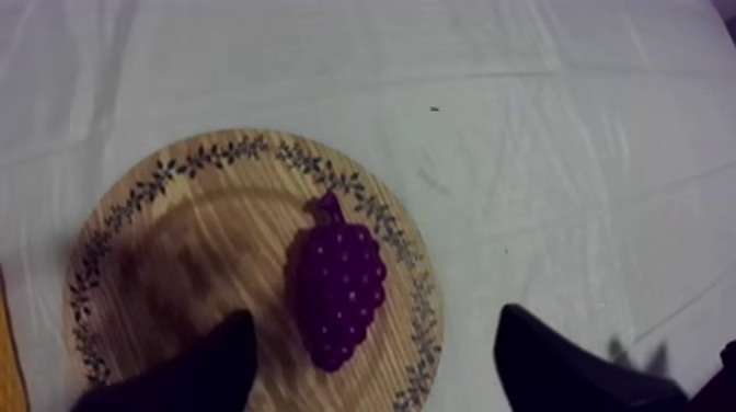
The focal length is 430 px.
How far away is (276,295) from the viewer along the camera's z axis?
34.3 centimetres

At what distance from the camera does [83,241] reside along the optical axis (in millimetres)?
309

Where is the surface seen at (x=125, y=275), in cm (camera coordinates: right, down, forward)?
(-20.5, 5.6, 31.4)

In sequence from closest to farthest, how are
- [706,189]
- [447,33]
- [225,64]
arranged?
[225,64] < [447,33] < [706,189]

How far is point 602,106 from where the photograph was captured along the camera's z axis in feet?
1.545

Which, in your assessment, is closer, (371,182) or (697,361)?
(371,182)

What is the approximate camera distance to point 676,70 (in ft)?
1.760

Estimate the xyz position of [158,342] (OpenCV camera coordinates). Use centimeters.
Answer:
(-17.5, 11.1, 31.0)

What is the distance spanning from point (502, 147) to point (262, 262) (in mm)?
263

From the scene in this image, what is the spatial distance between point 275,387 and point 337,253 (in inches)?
4.95

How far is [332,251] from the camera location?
1.101 feet

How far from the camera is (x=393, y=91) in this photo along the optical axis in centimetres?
40.8

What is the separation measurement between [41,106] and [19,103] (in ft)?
0.107

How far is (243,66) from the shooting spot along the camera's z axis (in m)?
0.380

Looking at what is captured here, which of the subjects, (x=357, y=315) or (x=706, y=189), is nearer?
(x=357, y=315)

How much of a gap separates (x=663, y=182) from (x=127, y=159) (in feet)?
2.080

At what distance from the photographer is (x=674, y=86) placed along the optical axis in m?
0.526

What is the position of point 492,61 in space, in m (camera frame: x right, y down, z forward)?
(0.141, -0.166, 0.444)

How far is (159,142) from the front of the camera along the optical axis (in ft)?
1.136

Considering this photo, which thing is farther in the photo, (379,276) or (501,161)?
(501,161)

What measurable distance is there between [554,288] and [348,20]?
353mm

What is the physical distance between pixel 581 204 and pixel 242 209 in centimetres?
35.4

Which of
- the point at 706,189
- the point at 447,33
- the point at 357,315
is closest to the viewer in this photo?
the point at 357,315
